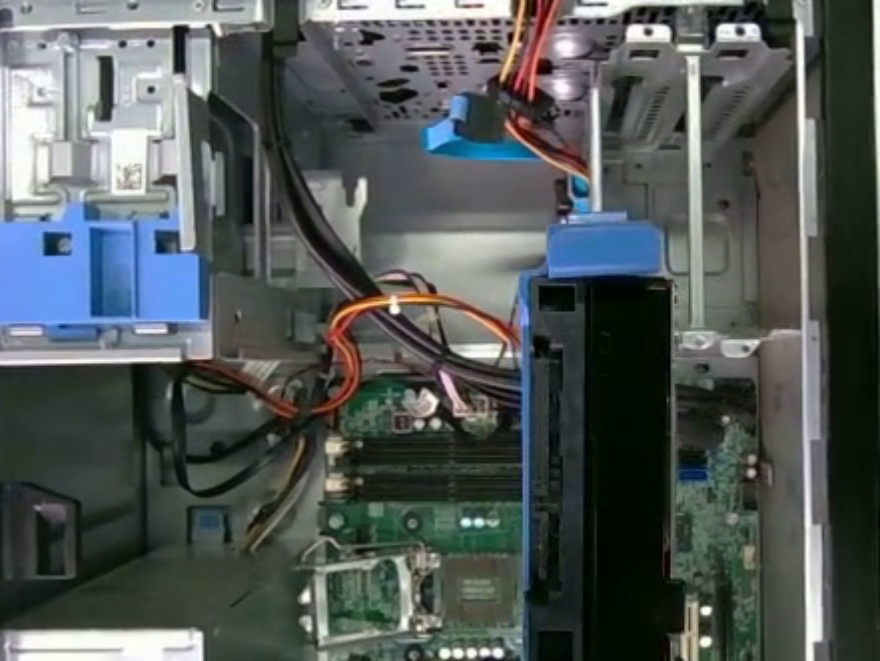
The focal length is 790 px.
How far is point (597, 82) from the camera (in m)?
0.319
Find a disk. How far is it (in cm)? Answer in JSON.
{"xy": [597, 474], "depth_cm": 12.9}
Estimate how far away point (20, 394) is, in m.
0.324
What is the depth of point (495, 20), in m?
0.323
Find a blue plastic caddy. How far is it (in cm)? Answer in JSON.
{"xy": [98, 262], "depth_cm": 29.6}
